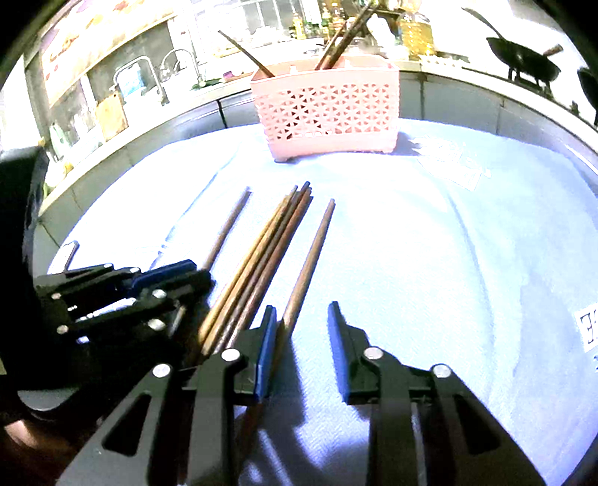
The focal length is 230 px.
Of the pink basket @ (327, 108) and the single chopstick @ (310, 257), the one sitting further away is the pink basket.
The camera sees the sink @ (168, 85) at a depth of 0.804 m.
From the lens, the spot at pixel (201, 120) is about 0.605 m away.
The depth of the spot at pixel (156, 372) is 0.062 m.
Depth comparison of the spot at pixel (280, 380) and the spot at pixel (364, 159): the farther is the spot at pixel (364, 159).
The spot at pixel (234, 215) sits 0.203 m from the camera.
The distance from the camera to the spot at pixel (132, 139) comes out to 0.555 m.
